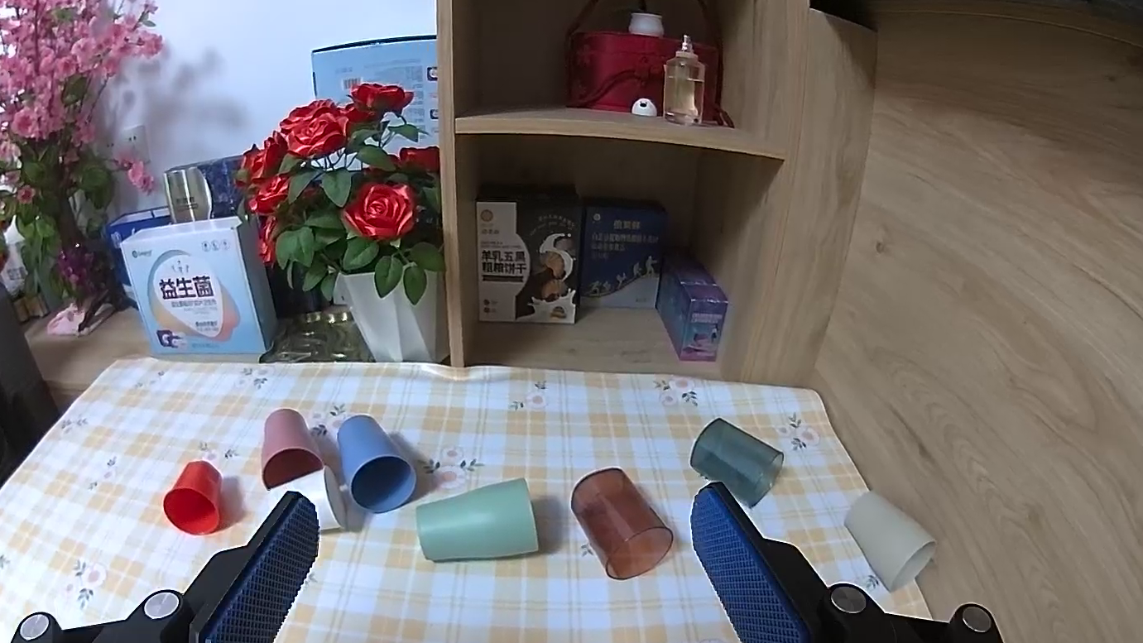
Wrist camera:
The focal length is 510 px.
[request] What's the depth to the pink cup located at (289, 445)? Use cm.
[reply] 49.5 centimeters
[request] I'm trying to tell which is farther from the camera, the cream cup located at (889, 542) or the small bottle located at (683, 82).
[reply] The small bottle
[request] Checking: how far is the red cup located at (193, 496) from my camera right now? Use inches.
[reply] 19.3 inches
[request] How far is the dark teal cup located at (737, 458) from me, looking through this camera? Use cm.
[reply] 50.8 centimeters
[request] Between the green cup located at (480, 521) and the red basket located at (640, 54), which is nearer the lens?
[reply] The green cup
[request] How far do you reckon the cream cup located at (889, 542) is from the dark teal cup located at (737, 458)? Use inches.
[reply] 8.0 inches
